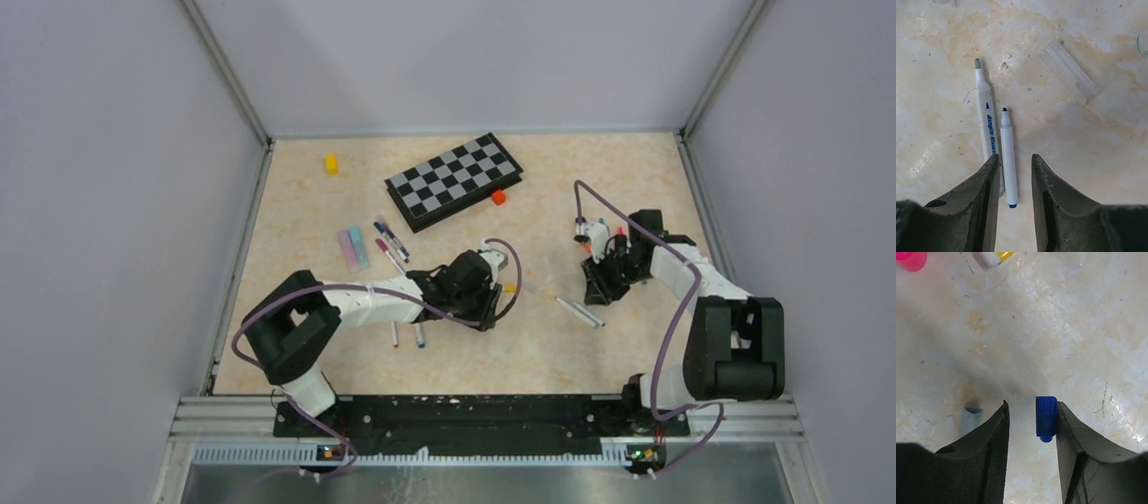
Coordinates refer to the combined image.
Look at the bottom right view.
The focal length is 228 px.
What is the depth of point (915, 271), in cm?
12.2
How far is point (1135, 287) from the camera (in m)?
0.167
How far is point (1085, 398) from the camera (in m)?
0.182
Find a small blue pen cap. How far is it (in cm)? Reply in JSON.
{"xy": [1046, 417], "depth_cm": 13.4}
